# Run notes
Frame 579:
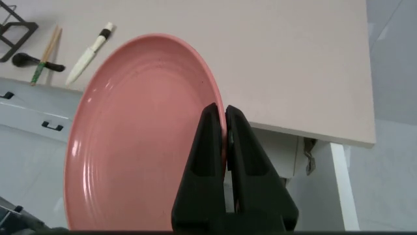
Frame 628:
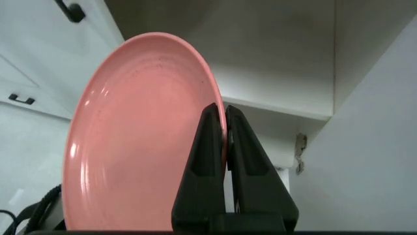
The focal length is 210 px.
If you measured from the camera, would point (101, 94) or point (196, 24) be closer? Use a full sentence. Looking at point (101, 94) and point (196, 24), the camera sits closer to point (101, 94).
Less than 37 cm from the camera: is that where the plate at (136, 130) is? Yes
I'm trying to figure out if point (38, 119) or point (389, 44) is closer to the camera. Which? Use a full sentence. In the depth comparison of point (38, 119) and point (389, 44), the closer one is point (389, 44).
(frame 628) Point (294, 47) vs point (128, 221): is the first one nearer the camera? No
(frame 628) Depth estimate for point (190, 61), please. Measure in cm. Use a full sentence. From the lens, point (190, 61) is about 14.3 cm away.
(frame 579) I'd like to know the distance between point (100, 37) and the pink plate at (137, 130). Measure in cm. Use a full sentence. As the crow flies, point (100, 37) to the pink plate at (137, 130) is 44.9 cm.
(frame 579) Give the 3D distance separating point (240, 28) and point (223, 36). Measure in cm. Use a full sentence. Measured in 3D, the distance from point (240, 28) to point (223, 36) is 4.0 cm.
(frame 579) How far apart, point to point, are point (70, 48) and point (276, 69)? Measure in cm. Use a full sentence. A straight line from point (70, 48) to point (276, 69) would be 51.5 cm long.
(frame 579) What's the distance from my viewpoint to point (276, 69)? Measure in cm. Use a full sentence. Seen from the camera, point (276, 69) lies at a depth of 38.9 cm.
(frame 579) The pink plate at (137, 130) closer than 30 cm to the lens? Yes
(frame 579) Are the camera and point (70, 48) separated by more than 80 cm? No
